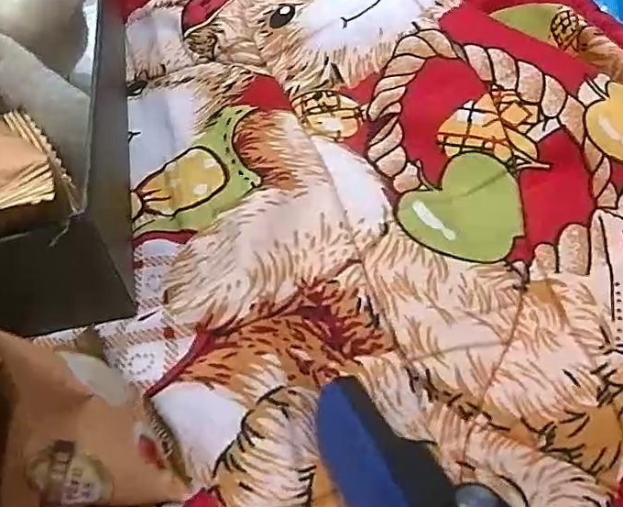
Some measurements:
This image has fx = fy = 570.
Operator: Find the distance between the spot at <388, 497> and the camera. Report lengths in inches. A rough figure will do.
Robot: 3 in
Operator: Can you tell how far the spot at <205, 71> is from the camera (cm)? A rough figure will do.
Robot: 21 cm
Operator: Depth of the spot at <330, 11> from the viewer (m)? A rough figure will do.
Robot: 0.20 m
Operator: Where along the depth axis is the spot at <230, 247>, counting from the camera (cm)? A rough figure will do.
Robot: 15 cm
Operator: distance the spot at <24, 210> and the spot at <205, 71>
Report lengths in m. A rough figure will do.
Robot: 0.12 m
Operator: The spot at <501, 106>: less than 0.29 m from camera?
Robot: yes
